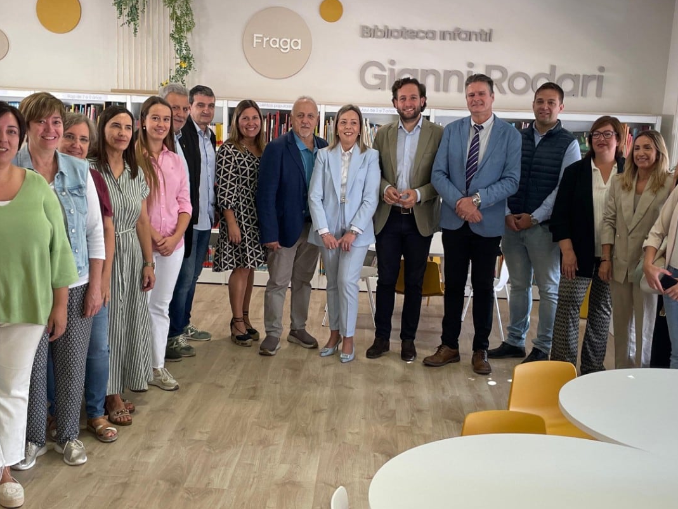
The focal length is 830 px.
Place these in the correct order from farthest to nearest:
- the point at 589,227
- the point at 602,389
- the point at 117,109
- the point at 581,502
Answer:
the point at 589,227
the point at 117,109
the point at 602,389
the point at 581,502

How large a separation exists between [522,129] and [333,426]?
3527 millimetres

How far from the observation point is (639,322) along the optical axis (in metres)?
4.69

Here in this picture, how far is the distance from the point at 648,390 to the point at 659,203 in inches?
72.5

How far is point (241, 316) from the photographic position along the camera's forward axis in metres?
5.95

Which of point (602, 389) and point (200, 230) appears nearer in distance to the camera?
point (602, 389)

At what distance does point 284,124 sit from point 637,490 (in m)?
5.80

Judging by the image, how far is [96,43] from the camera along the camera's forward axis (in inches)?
303

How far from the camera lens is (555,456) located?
2.40 metres

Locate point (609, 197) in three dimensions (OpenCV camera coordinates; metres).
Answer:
(1.54, -0.33, 4.81)

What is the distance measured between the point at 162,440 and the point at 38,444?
0.61 meters

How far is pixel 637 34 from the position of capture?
7.63m

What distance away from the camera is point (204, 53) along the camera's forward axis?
774cm

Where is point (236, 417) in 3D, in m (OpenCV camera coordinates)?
(-0.57, 0.89, 4.53)

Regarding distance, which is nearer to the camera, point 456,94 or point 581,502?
point 581,502

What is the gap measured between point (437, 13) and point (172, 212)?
415 centimetres

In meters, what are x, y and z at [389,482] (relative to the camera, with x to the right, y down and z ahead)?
(0.13, 0.60, 2.18)

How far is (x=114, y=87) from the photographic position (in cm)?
772

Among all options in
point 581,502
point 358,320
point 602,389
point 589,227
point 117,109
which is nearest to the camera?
point 581,502

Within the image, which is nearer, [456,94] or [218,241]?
[218,241]

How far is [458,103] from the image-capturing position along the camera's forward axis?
778cm

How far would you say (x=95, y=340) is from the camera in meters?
3.98

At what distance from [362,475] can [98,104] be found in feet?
16.4
